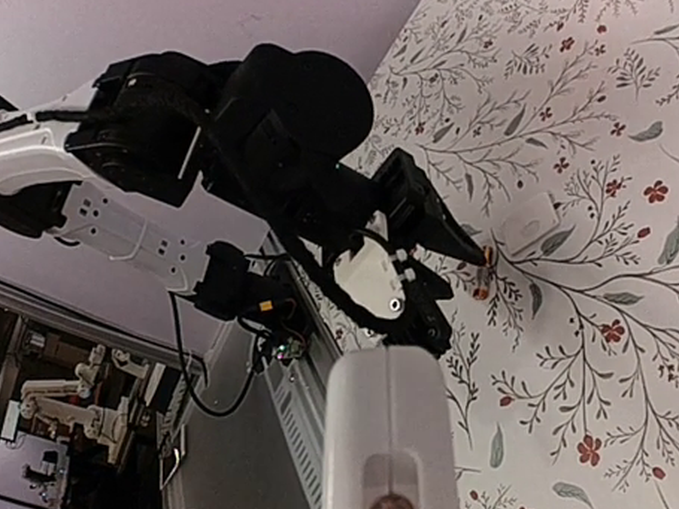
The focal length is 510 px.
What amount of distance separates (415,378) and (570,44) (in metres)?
0.44

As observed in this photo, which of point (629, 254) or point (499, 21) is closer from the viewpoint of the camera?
point (629, 254)

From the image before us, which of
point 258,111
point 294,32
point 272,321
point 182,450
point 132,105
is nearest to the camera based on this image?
point 258,111

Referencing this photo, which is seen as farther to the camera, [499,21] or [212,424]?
[212,424]

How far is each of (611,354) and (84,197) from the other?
18.93 inches

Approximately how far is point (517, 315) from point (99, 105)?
316 millimetres

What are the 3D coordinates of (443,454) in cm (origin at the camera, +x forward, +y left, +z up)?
(5.8, -1.3, -2.4)

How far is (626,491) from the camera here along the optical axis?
0.23 meters

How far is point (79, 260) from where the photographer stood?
2.593ft

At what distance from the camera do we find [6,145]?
333mm

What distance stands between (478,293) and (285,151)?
21.8cm

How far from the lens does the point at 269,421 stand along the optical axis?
619 mm

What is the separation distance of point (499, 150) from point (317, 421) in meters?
0.33

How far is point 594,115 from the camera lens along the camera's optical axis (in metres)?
0.35

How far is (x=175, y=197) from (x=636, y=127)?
31.4cm

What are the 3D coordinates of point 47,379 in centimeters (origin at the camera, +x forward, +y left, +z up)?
(126.1, 83.9, -34.0)

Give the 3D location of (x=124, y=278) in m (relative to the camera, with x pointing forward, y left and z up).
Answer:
(0.826, 0.370, -0.037)

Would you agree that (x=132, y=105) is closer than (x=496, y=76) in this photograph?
Yes

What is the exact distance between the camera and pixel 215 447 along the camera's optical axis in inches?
29.39

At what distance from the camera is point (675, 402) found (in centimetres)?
22.4

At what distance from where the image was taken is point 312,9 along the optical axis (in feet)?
2.44

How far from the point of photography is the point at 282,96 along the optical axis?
0.765 feet

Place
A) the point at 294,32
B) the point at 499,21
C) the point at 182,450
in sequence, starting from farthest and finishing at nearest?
the point at 182,450
the point at 294,32
the point at 499,21
